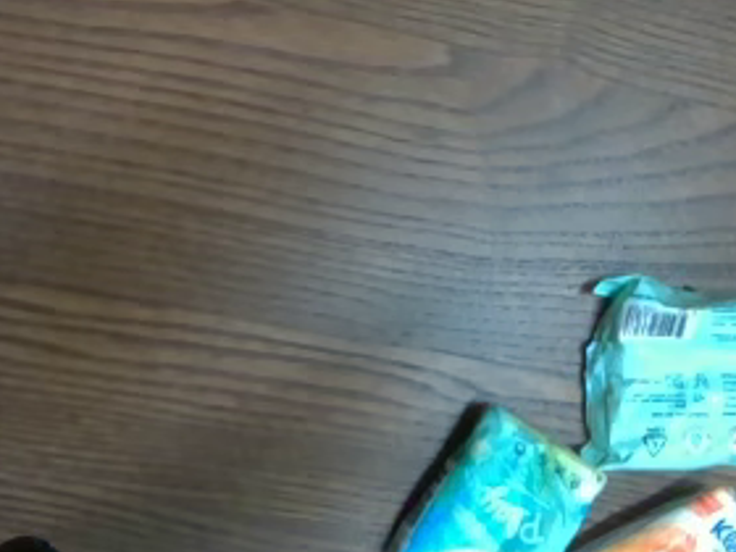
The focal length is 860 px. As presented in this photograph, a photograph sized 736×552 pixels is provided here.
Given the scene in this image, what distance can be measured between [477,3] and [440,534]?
0.681 feet

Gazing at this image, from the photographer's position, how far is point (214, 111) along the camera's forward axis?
1.105 feet

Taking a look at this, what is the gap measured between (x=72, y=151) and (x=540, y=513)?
219 millimetres

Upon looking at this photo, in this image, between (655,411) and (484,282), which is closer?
(655,411)

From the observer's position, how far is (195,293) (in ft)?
1.094

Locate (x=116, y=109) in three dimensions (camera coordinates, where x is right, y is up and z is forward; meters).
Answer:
(-0.093, 0.063, 0.335)

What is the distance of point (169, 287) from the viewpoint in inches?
13.12

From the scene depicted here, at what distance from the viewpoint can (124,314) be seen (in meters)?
0.332

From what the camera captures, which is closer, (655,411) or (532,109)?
(655,411)

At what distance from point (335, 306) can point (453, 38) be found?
0.384ft

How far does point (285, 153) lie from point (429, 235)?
0.064 meters

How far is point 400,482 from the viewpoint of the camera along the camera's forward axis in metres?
0.334

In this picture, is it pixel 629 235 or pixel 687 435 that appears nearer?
pixel 687 435

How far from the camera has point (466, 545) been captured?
306 millimetres

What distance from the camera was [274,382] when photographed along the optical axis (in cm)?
33.3

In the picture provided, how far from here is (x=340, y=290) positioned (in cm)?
33.6

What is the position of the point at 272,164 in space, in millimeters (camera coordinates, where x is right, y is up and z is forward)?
(-36, 43, 337)

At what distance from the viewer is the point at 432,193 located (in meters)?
0.339

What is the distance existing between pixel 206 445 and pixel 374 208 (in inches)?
4.34

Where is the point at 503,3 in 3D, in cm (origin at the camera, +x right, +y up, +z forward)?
(5.5, 11.0, 34.4)

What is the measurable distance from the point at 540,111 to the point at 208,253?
0.466 ft
